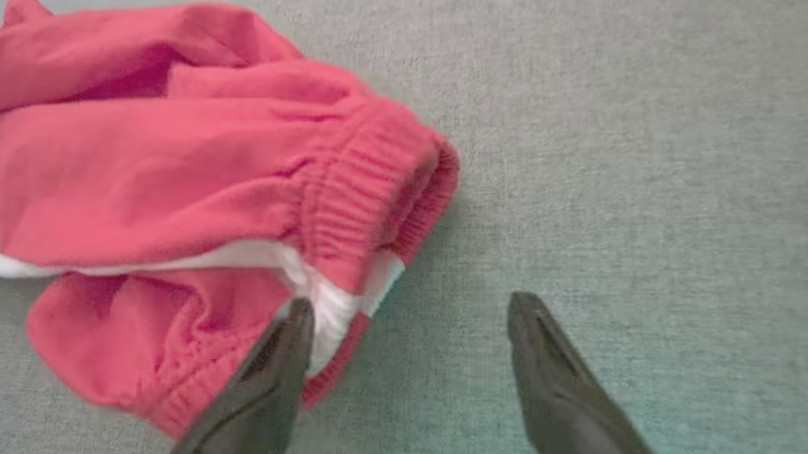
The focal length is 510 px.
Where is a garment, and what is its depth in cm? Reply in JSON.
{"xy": [154, 167], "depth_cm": 14.4}
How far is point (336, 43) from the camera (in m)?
0.232
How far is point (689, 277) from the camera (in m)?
0.145
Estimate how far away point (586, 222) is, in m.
0.160
